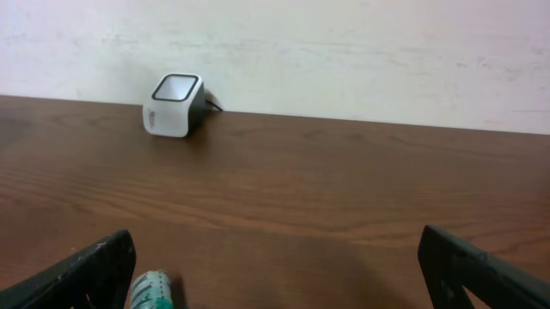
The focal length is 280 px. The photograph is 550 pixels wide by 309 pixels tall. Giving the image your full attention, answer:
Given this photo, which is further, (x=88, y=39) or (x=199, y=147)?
(x=88, y=39)

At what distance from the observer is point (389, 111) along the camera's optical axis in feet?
1.874

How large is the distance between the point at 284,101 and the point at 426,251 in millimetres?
521

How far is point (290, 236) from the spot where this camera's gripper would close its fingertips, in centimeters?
22.7

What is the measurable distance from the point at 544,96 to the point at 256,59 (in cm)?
55.0

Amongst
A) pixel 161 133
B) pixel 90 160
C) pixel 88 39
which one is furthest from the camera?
pixel 88 39

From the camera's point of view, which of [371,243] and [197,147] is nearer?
[371,243]

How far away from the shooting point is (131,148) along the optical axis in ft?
1.554

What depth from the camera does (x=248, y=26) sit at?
1.726 ft

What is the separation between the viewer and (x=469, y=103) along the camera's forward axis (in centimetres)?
54.3

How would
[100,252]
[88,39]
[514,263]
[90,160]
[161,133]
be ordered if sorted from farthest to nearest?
[88,39], [161,133], [90,160], [514,263], [100,252]

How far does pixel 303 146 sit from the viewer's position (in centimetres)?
49.1

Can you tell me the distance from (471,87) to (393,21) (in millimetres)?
201

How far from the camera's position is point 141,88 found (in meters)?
0.620

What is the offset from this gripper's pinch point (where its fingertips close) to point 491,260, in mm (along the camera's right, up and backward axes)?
(55, 8, 25)

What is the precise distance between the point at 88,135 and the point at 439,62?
66.3 cm

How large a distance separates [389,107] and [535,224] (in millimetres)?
304

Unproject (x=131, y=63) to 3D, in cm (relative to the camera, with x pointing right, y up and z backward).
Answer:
(-30.1, 19.4, -59.4)

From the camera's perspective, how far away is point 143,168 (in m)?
0.422

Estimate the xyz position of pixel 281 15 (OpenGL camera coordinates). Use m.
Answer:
(0.016, 0.254, -0.509)

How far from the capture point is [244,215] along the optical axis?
0.341m

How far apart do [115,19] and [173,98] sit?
0.226 meters

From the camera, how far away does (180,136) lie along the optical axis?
1.669 ft

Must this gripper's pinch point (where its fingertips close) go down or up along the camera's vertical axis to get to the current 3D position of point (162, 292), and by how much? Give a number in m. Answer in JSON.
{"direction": "down", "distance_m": 0.075}

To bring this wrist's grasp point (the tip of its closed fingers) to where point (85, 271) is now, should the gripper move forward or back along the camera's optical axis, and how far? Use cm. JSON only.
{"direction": "back", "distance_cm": 2.4}

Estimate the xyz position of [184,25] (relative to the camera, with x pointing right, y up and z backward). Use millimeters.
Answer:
(-172, 250, -541)

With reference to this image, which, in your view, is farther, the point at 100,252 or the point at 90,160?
the point at 90,160
